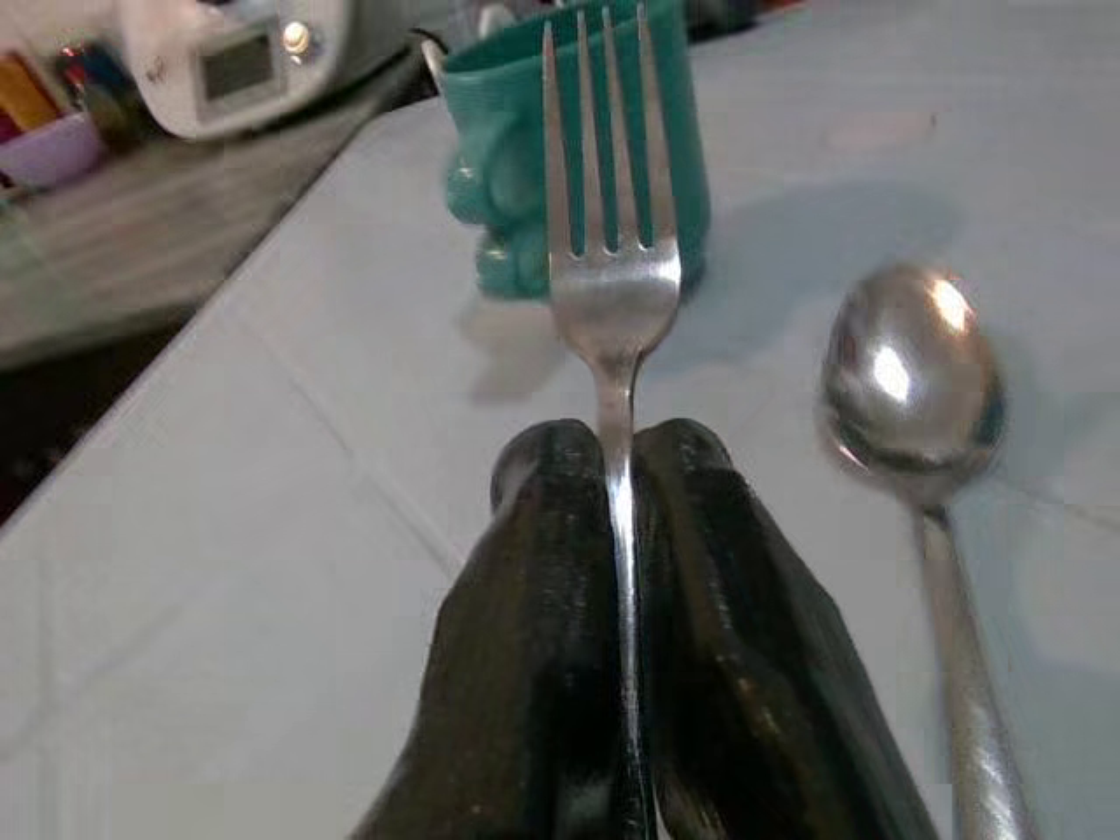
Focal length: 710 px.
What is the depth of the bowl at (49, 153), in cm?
90.0
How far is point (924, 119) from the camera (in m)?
0.309
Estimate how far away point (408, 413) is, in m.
0.255
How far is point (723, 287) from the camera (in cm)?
25.2
